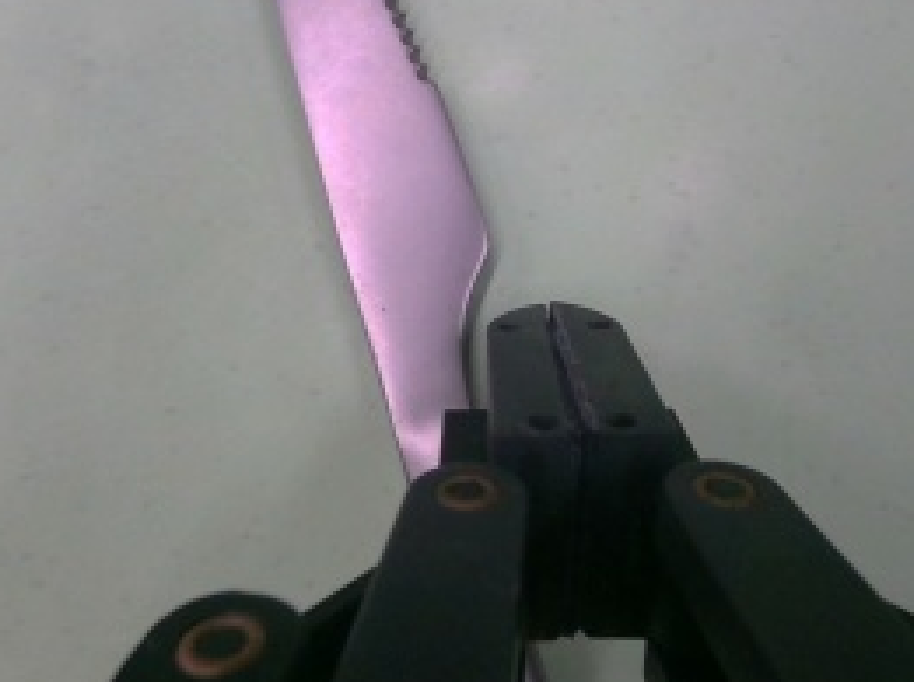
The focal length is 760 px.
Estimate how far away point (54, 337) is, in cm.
11.3
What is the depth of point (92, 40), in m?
0.119
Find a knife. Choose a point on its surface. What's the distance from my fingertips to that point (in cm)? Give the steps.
Where the fingertips would meet: pixel (551, 365), depth ~ 11.4 cm
Knife: pixel (400, 197), depth ~ 11.6 cm
Forward = object depth - fingertip depth = 11.6 - 11.4 = 0.2 cm
Right of the fingertips ~ -2.3 cm
Down from the fingertips ~ -2.5 cm
Distance = sqrt(forward**2 + right**2 + down**2) = sqrt(0.2**2 + (-2.3)**2 + (-2.5)**2) = 3.4 cm
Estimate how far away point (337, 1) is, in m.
0.120
